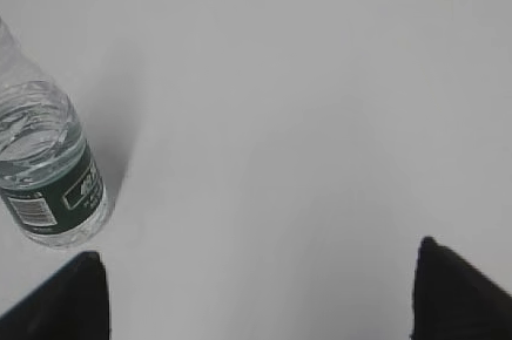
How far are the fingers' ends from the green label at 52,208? around 26.3 cm
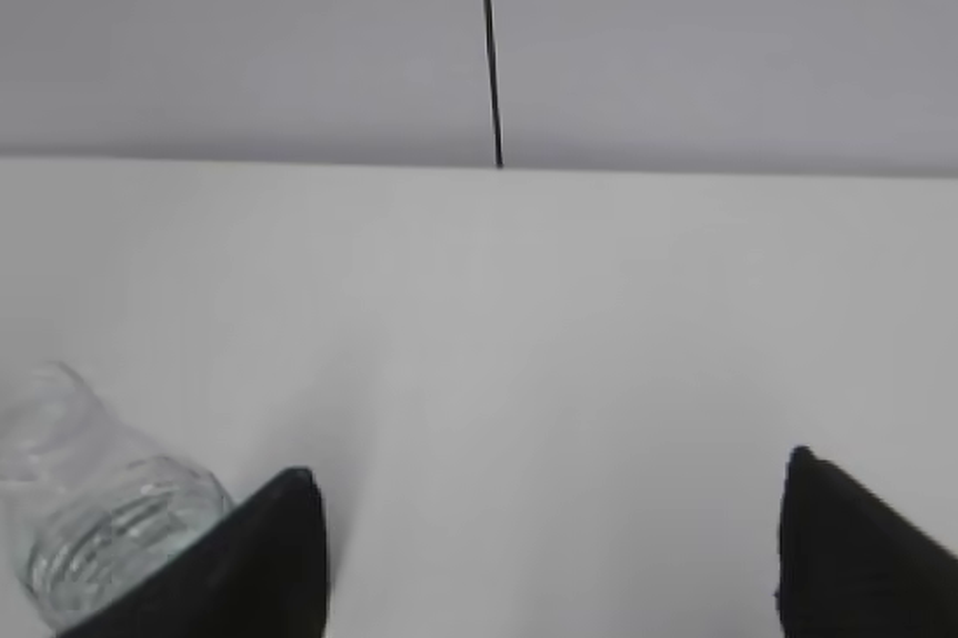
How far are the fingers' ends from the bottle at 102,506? around 17.4 cm
